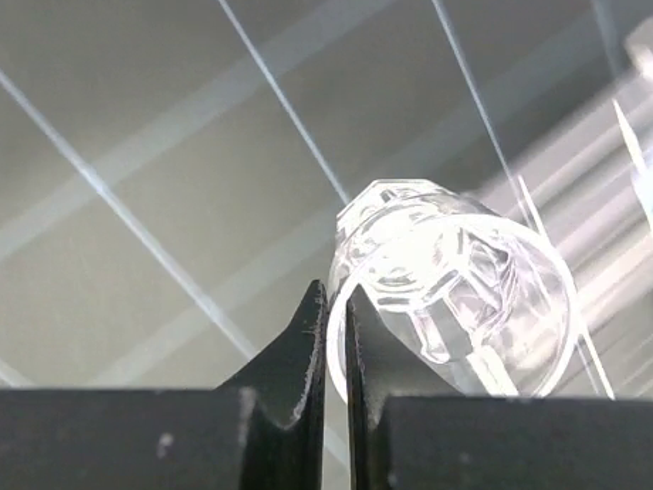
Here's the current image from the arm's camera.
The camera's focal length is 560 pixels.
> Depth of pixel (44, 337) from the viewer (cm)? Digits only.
32.3
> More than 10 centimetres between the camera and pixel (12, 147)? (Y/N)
Y
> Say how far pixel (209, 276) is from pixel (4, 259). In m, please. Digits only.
0.109
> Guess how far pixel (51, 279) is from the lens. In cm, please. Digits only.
31.1
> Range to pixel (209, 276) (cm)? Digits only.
34.5
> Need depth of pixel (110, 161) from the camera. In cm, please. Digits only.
29.9
